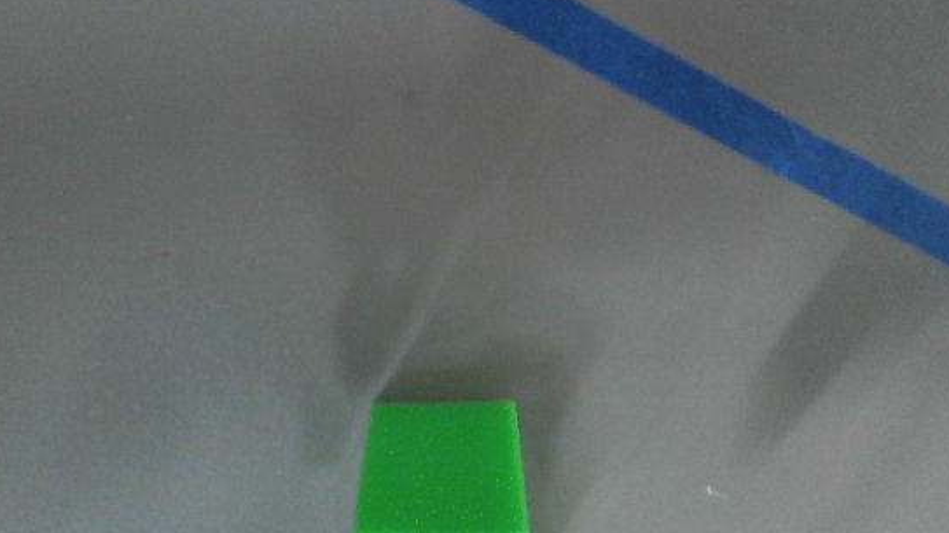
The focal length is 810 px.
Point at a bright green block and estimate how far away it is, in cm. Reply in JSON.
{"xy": [444, 500], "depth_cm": 14.8}
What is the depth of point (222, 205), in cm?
15.7
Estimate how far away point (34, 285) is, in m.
0.17
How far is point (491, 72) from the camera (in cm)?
14.6
